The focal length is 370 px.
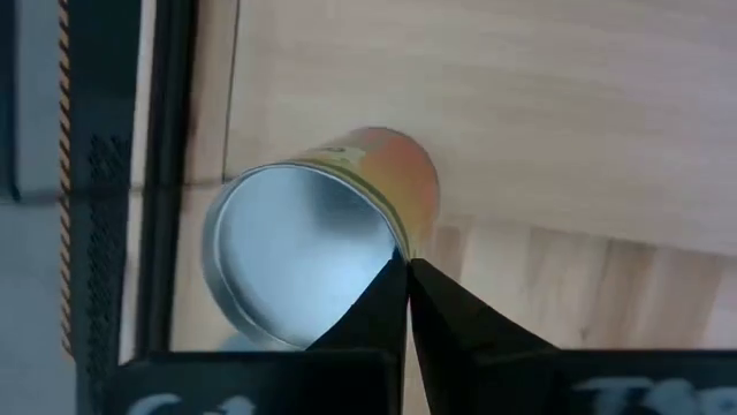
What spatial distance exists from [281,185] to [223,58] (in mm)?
212

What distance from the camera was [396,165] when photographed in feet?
0.459

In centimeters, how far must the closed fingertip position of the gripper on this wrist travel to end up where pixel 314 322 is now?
3.7

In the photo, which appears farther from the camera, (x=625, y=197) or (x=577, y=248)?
(x=577, y=248)

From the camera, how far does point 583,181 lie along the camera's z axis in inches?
8.65

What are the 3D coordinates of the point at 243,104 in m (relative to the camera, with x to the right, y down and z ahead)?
(-0.083, -0.069, 0.239)

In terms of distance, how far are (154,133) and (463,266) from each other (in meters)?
0.253

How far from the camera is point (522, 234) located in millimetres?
270

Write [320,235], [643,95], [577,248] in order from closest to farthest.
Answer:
[320,235]
[643,95]
[577,248]

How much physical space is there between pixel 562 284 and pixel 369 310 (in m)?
0.245

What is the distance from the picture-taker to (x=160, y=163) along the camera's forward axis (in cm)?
28.4

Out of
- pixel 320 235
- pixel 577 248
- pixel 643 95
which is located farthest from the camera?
pixel 577 248

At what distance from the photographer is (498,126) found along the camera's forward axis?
0.222 m

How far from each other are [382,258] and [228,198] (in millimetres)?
53

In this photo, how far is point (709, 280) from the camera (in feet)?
0.843

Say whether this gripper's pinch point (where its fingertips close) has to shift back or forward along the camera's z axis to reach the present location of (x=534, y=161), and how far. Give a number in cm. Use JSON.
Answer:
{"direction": "forward", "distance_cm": 11.2}

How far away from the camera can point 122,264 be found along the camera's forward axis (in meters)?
0.292

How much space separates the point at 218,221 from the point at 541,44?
7.93 inches

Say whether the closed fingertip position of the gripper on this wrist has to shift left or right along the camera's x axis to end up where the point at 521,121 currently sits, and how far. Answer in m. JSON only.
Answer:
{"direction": "right", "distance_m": 0.078}

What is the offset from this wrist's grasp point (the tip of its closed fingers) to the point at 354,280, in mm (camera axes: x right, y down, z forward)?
(-16, 3, 11)

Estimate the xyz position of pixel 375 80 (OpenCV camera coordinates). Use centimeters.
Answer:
(0.2, -8.0, 22.8)

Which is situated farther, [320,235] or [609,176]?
[609,176]

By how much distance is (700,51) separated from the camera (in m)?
0.204

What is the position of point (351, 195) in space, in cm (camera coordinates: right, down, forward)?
(-0.6, -0.5, 11.7)

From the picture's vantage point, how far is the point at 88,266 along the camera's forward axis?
0.983ft

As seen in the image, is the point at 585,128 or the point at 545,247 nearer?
the point at 585,128

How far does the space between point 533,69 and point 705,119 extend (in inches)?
3.89
